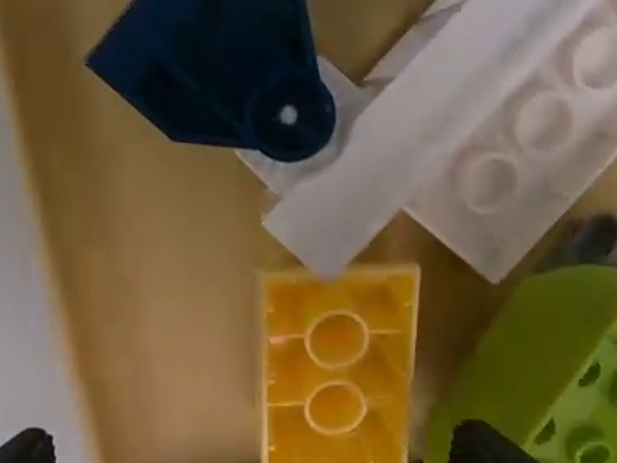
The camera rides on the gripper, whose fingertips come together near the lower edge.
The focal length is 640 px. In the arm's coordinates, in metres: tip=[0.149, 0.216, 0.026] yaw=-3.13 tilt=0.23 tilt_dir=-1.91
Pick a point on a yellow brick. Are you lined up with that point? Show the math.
Yellow brick: pixel (337, 371)
Going straight down, the gripper lands at: (233, 309)
Gap right in the picture ≈ 0.021 m
Gap up in the picture ≈ -0.007 m
Picture right, in the arm's axes = (cos(yaw), sin(yaw)) = (cos(-3.13), sin(-3.13)) = (-1.000, -0.012)
Picture up, in the arm's axes = (-sin(yaw), cos(yaw)) = (0.012, -1.000)
Move = gap right × picture right + gap up × picture up = 0.021 × (-1.000, -0.012) + (-0.007) × (0.012, -1.000) = (-0.021, 0.007) m
Target = tip + move = (0.149, 0.216) + (-0.021, 0.007) = (0.128, 0.223) m
Length of the move = √((-0.021)² + 0.007²) = 0.022 m
Lined up (within 0.02 m)? 0.022 ≥ 0.02, so no
